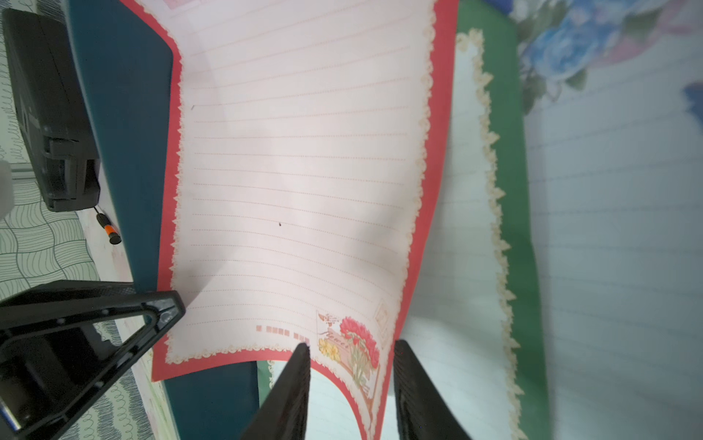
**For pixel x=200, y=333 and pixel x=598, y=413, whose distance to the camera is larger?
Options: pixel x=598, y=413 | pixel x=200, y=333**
pixel x=200, y=333

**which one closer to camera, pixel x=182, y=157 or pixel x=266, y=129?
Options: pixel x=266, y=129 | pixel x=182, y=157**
pixel x=266, y=129

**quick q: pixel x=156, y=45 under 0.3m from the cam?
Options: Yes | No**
Yes

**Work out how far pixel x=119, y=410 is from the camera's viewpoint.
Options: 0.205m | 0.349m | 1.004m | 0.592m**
0.592m

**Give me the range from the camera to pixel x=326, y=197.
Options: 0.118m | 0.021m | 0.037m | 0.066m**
0.118m

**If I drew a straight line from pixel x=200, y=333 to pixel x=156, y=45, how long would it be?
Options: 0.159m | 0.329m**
0.159m

